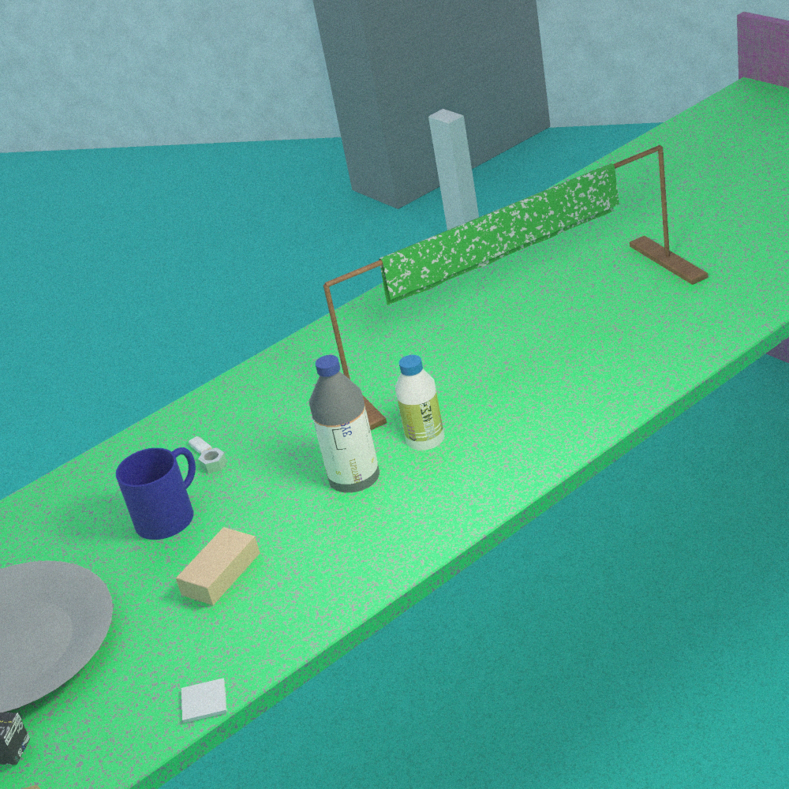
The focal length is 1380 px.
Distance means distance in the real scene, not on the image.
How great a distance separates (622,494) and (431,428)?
943mm

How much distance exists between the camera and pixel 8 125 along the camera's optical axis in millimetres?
4591

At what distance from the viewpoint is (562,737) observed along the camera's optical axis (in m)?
2.23

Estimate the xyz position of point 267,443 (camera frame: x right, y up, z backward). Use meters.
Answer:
(-0.179, -0.069, -1.940)

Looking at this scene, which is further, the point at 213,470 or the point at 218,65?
the point at 218,65

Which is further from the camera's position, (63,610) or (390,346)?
(390,346)

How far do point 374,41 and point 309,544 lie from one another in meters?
2.13

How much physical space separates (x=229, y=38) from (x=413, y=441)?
264.5 cm

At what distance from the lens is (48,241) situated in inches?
159.32

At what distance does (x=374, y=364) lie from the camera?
205.8cm

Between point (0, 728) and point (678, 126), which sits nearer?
point (0, 728)

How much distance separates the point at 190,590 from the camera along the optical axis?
1691 millimetres

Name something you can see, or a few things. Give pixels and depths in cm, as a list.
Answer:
- USB stick [199,445]: 195.0 cm
- mug [159,498]: 177.1 cm

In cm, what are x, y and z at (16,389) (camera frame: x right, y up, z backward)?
(-93.2, 1.3, -339.7)

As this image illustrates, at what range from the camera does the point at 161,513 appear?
178.3 cm

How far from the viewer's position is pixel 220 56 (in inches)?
166.72

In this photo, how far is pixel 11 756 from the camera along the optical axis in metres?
1.52

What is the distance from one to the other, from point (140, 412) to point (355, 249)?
79.9 centimetres
